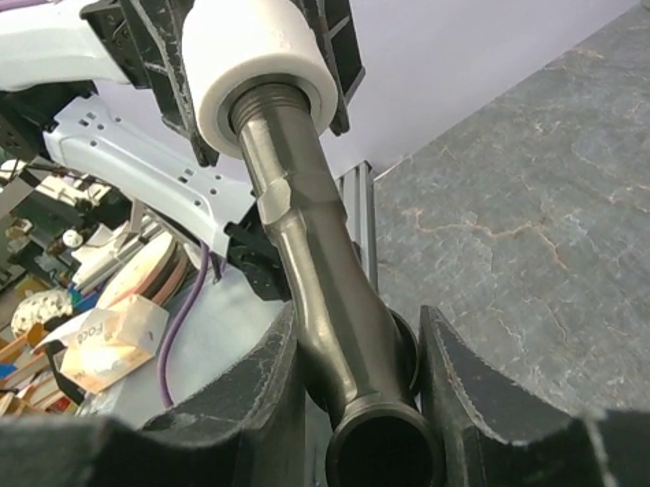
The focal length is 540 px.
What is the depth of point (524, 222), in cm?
49.6
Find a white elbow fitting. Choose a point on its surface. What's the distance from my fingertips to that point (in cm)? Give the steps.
Where the fingertips would meet: pixel (369, 315), depth ≈ 14.9 cm
White elbow fitting: pixel (247, 37), depth ≈ 13.2 cm
Ahead = object depth - fingertip depth = 13.2 - 14.9 = -1.7 cm
Right of the fingertips ≈ -3.0 cm
Down from the fingertips ≈ -7.1 cm
Distance = √(ahead² + right² + down²) = √((-1.7)² + (-3.0)² + (-7.1)²) = 7.9 cm
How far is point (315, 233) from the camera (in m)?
0.118
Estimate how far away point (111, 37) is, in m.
0.337
